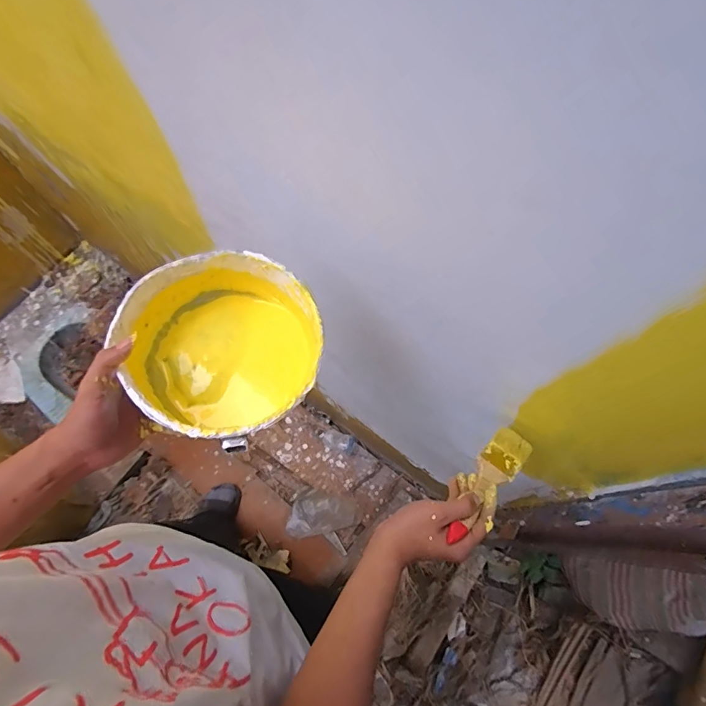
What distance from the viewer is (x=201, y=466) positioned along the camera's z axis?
130.3cm

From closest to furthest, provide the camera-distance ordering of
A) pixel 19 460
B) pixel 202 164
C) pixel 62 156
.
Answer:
1. pixel 19 460
2. pixel 202 164
3. pixel 62 156

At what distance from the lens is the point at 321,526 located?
1.24 m

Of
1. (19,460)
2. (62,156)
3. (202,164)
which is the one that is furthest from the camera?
(62,156)

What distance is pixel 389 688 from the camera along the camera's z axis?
1078 mm

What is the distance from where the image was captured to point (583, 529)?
0.57m

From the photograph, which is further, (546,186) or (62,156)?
(62,156)

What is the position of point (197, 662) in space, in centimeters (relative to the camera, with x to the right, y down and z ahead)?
(-12.6, 25.2, 35.2)

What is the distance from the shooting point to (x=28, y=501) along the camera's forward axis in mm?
371

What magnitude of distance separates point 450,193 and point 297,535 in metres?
0.98

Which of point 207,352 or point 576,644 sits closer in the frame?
point 207,352

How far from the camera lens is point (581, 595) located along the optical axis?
3.669 ft

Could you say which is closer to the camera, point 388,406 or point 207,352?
point 207,352

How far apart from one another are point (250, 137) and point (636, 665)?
156.4cm

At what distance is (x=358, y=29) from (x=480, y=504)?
59.3cm

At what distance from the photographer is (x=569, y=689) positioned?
1139 mm

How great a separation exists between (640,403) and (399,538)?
0.26 meters

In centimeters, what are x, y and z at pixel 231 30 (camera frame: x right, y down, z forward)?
(-14.5, -38.5, 52.1)

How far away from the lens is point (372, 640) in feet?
1.28

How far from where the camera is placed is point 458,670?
1155 mm

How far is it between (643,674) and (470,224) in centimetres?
126.5

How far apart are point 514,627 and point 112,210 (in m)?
1.45

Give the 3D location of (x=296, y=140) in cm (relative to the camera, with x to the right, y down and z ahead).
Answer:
(-8.8, -33.2, 67.9)
